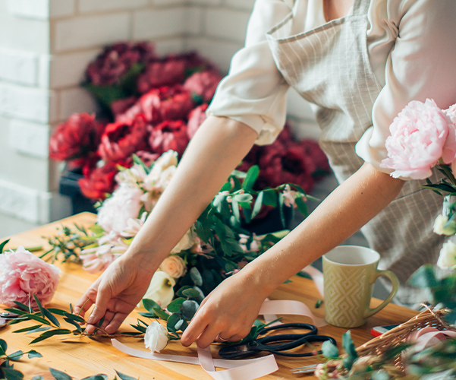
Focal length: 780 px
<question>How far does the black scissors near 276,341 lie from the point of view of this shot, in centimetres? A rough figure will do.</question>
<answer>107 centimetres</answer>
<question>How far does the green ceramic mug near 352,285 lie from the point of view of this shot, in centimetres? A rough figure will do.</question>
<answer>109 centimetres</answer>
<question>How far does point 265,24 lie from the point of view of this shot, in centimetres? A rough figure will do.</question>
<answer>123 centimetres</answer>
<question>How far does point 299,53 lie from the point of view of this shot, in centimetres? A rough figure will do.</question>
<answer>118 centimetres</answer>
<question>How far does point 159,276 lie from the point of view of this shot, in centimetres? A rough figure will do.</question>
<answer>114 centimetres</answer>
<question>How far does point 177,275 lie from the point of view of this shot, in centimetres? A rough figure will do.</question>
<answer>114 centimetres</answer>
